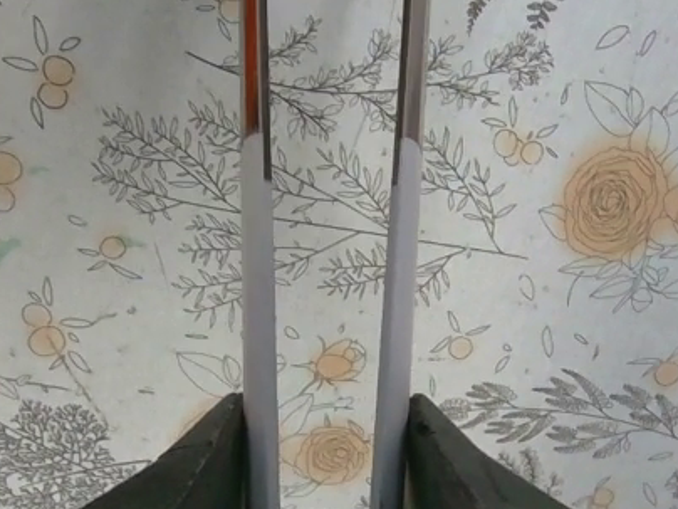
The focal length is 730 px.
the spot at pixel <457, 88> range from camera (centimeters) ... 25.2
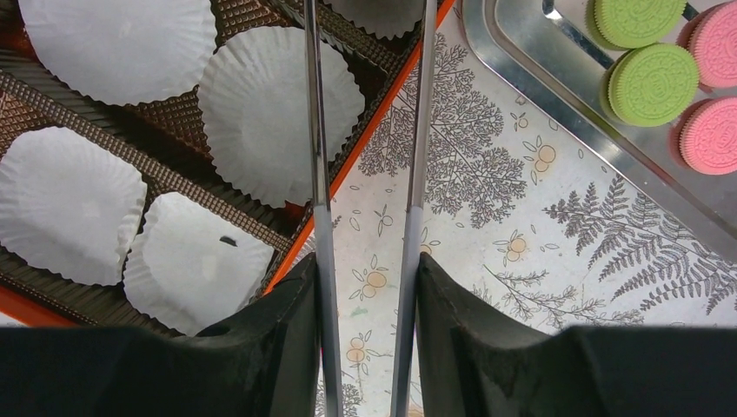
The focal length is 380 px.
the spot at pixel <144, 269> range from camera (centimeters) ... 24.1
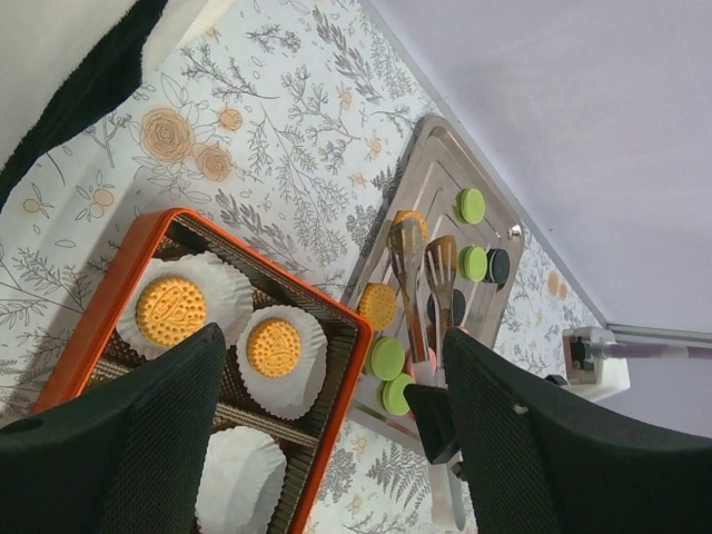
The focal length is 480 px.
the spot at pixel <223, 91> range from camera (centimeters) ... 37.5
